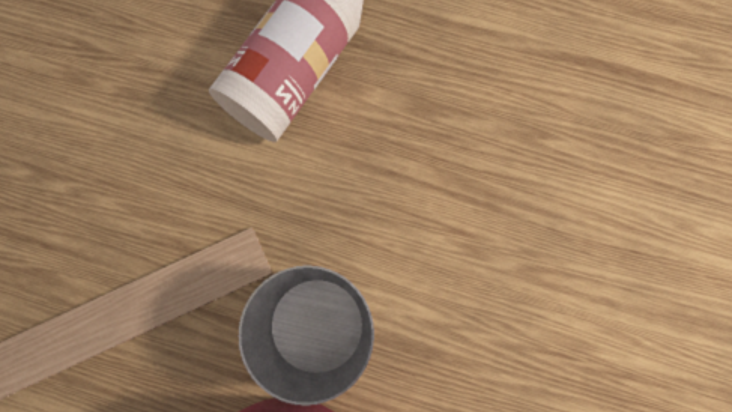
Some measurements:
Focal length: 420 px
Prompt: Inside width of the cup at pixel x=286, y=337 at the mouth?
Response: 6.8 cm

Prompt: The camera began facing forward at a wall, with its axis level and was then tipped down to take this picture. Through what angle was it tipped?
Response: 78°

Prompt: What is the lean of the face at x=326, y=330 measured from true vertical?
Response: 90°

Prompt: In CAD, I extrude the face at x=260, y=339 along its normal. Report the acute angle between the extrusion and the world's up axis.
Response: 84°

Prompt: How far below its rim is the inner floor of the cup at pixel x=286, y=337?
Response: 5.6 cm

